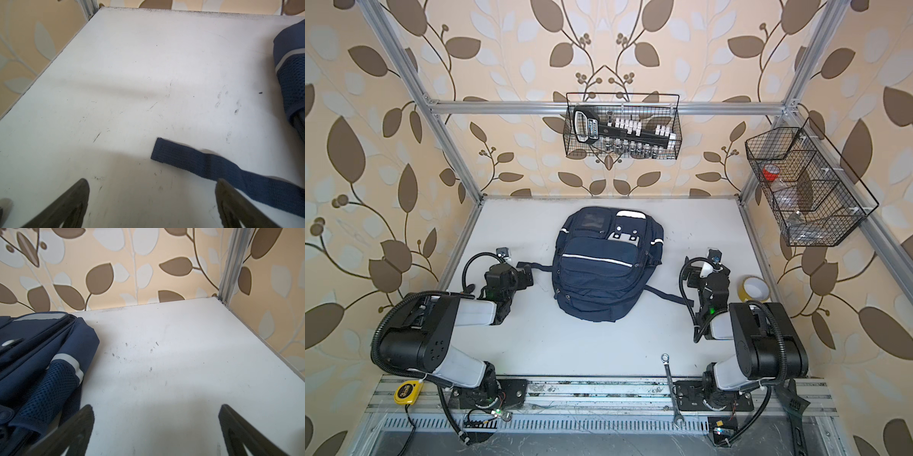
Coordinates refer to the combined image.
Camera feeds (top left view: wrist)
<question>Give me the depth of the backpack strap @ <217, 167>. Use a full sentence.</question>
<answer>From where the picture was taken, the backpack strap @ <217, 167> is about 132 mm away.</answer>
<question>how much farther is the spot at pixel <40, 59> compared to the spot at pixel <255, 120>
Use a full sentence.</question>
<answer>Depth-wise, the spot at pixel <40, 59> exceeds the spot at pixel <255, 120> by 107 mm.</answer>
<question>Give me the range from the camera to the spot at pixel <279, 39>. Use a full sentence.</question>
<answer>The distance from the camera to the spot at pixel <279, 39> is 198 mm.</answer>
